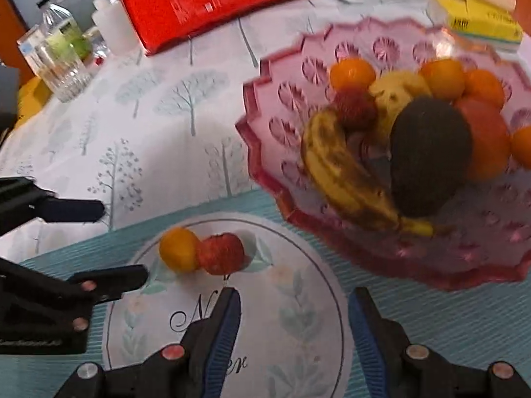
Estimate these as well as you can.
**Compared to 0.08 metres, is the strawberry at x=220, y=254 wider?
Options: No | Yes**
No

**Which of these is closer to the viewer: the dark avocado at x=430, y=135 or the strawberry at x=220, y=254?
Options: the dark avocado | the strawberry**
the dark avocado

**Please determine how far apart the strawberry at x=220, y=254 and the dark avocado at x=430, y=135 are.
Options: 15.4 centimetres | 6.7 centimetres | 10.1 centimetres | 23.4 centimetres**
15.4 centimetres

